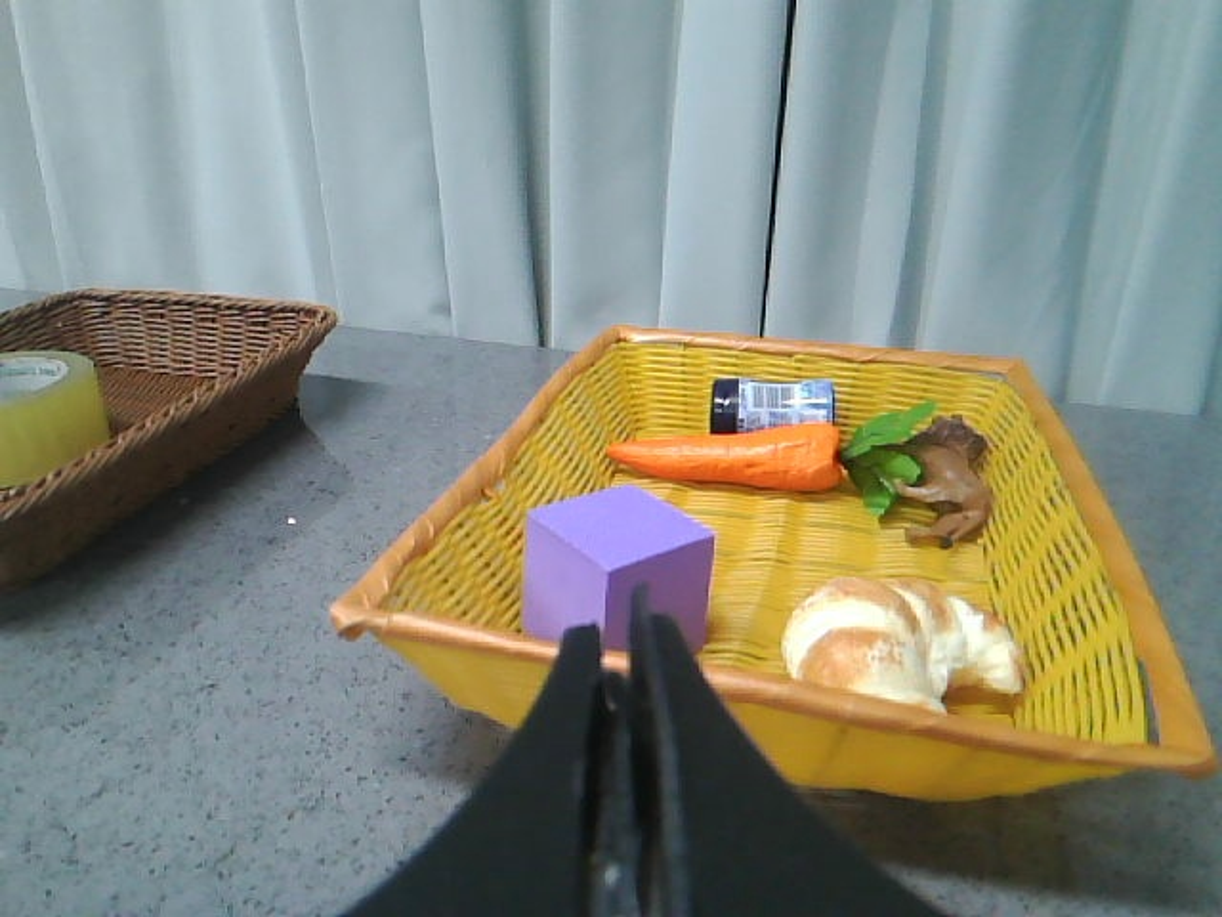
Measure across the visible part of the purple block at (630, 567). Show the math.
Physical size ≈ 8.0 cm
Opposite edges: (526, 561), (711, 572)
Size in the image = √((711 − 526)² + (572 − 561)²) = 185 px
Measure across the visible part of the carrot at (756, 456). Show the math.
Physical size ≈ 13.8 cm
Opposite edges: (610, 456), (837, 456)
Size in the image = 837 − 610 = 227 px
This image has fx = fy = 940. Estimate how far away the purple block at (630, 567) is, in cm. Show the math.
Distance = focal length × physical size ÷ size in the image = 940 × 8.0 ÷ 185 = 40.6 cm
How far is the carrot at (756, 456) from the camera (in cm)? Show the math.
Distance = focal length × physical size ÷ size in the image = 940 × 13.8 ÷ 227 = 57.1 cm
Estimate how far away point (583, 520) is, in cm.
40.3
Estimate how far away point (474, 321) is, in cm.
85.1
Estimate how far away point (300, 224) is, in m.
0.86
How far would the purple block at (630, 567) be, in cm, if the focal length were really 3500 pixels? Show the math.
Distance = focal length × physical size ÷ size in the image = 3500 × 8.0 ÷ 185 = 151.4 cm
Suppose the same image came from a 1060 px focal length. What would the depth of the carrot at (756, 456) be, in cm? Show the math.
Distance = focal length × physical size ÷ size in the image = 1060 × 13.8 ÷ 227 = 64.4 cm
